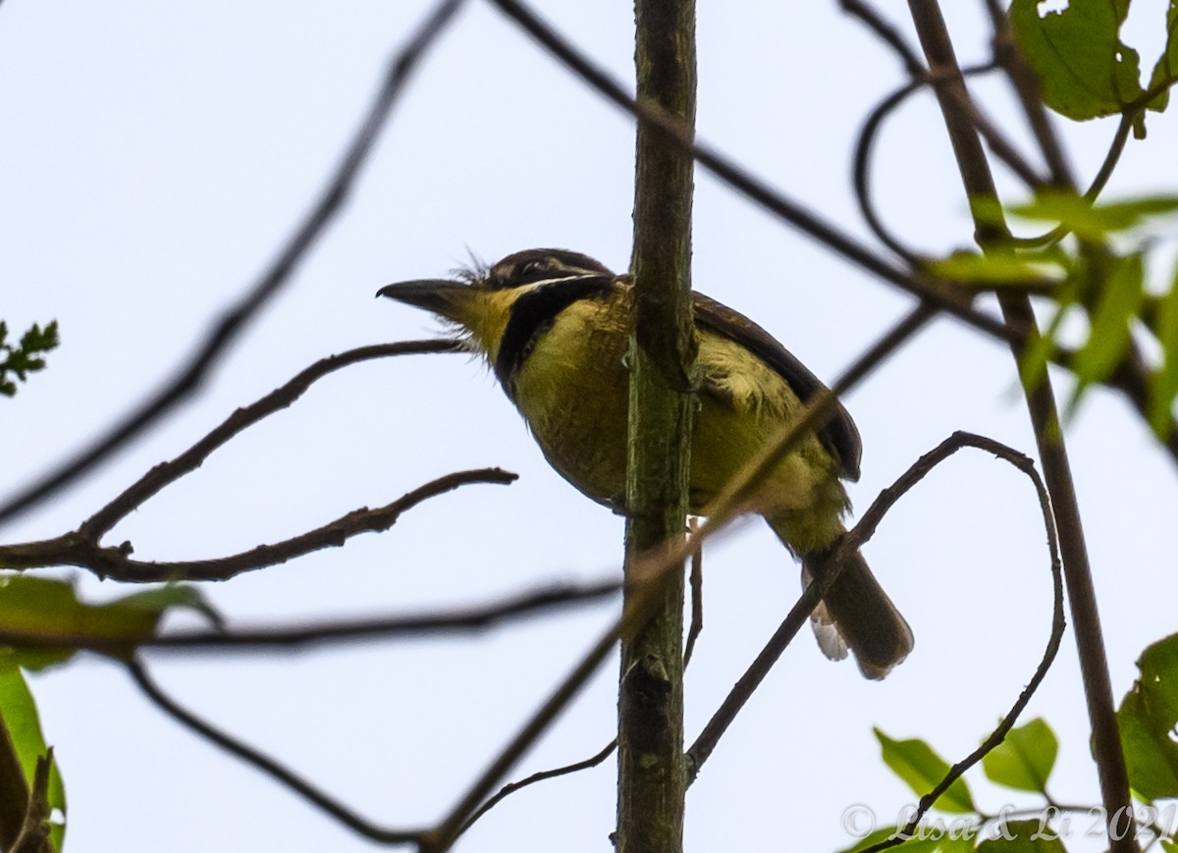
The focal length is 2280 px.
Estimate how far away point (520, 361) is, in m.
0.669
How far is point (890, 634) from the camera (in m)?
0.718
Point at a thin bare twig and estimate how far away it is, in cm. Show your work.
Pixel: (826, 581)
Opposite edges: (691, 765), (1044, 489)
Size in pixels = √((1044 - 691)² + (765 - 489)²) = 448 px
Real size ≈ 10.0 cm
Distance from the camera = focal length × real size / size in pixels = 2280 × 10.0 / 448 = 50.9 cm
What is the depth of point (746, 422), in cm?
63.5
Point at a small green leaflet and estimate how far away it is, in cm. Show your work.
Pixel: (925, 772)
Opposite edges: (873, 729), (976, 811)
Size in pixels = √((976 - 873)² + (811 - 729)²) = 132 px
Real size ≈ 2.8 cm
Distance from the camera = focal length × real size / size in pixels = 2280 × 2.8 / 132 = 48.4 cm
